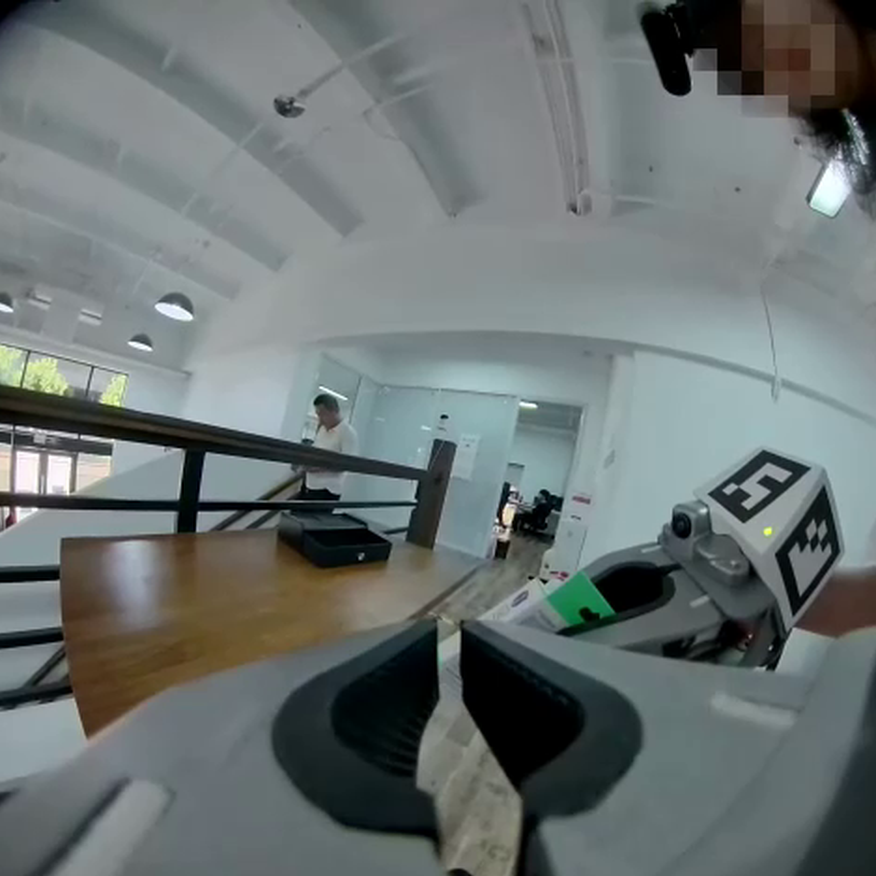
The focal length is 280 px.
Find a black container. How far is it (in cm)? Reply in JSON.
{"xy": [327, 538], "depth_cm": 75.5}
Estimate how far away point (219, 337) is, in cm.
373.2
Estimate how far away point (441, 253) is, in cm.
216.0
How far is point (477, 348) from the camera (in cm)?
378.8
